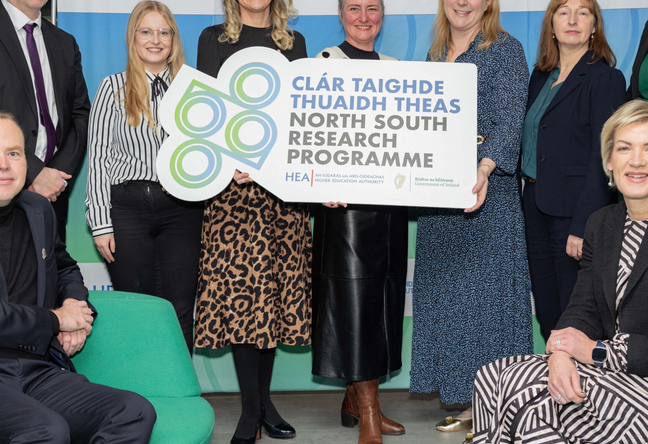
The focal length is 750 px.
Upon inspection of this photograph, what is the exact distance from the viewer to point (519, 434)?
2092 mm

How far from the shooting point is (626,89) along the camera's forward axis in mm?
3239

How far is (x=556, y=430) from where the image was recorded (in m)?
2.07

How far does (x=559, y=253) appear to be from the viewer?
3.12 m

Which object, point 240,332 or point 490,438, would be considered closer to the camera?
point 490,438

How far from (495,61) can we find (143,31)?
152 centimetres

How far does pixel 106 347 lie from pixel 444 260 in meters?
1.46

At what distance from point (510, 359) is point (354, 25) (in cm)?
162

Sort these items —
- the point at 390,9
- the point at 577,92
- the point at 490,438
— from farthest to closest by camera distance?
the point at 390,9 → the point at 577,92 → the point at 490,438

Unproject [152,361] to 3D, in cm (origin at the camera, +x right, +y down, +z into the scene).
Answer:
(-61, 49, 267)

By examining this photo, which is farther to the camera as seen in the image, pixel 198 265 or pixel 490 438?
pixel 198 265

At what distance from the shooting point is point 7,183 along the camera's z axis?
224cm

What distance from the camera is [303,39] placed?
3.35m

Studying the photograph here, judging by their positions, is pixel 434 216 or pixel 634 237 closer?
pixel 634 237

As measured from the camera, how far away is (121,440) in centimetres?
206

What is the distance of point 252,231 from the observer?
10.3 ft

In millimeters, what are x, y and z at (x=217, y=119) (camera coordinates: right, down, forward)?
(-444, -426, 3105)

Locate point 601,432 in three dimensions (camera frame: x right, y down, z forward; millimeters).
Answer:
(765, 579, 2064)

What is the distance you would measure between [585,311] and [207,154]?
5.21 ft

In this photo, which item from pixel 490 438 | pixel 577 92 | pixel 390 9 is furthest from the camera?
pixel 390 9

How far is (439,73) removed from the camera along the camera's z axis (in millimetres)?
3118

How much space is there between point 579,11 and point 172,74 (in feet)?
5.75

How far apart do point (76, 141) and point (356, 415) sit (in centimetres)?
181
